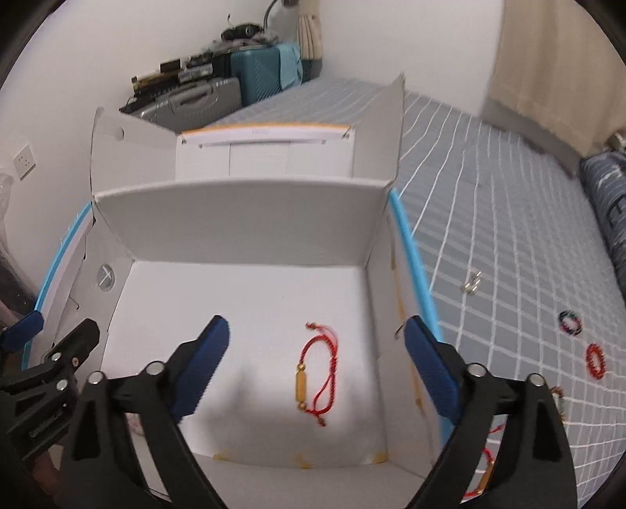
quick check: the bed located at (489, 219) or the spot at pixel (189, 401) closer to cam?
The spot at pixel (189, 401), by the look of it.
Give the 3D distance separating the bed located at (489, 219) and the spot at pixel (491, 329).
It comes to 10.5 inches.
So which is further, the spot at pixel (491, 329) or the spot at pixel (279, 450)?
That's the spot at pixel (491, 329).
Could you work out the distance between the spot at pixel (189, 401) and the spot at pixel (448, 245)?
Roughly 14.6 inches.
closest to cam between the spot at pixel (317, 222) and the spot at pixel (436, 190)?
Pretty sure it's the spot at pixel (317, 222).
